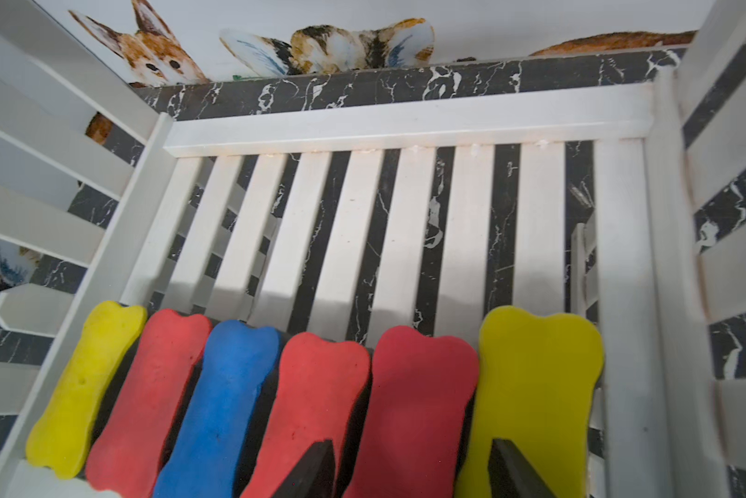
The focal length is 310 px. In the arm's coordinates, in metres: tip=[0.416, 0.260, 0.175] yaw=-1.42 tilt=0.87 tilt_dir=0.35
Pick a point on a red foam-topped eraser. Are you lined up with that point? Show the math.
Red foam-topped eraser: at (414, 382)
Where the gripper would land if lowered straight down: (416, 455)
Offset right in the image ~ -0.001 m
Offset up in the image ~ 0.020 m
Image right, in the arm's axes = (cos(yaw), sin(yaw)) = (cos(-1.42), sin(-1.42)) = (0.150, -0.989)
Image up, in the arm's axes = (-sin(yaw), cos(yaw)) = (0.989, 0.150)
Move = offset right * image right + offset up * image up = -0.001 * (0.150, -0.989) + 0.020 * (0.989, 0.150) = (0.020, 0.004) m
Target = tip + move = (0.416, 0.260) + (0.020, 0.004) = (0.436, 0.264) m
Length of the move = sqrt(0.020**2 + 0.004**2) = 0.02040 m
Lined up (within 0.02 m)? 0.02040 >= 0.02, so no
